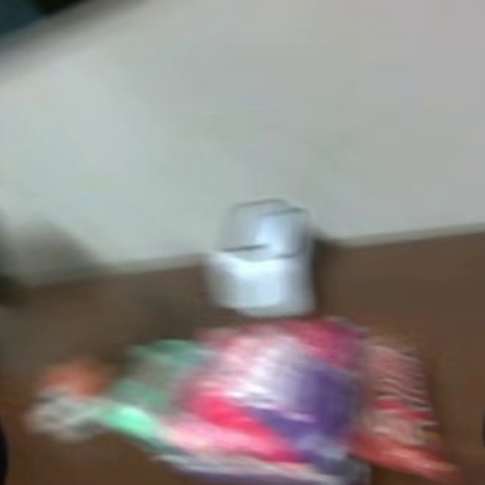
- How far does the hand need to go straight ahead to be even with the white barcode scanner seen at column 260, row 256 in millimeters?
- 398mm
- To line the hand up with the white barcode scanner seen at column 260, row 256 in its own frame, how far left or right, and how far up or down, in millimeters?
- right by 29mm, then down by 136mm
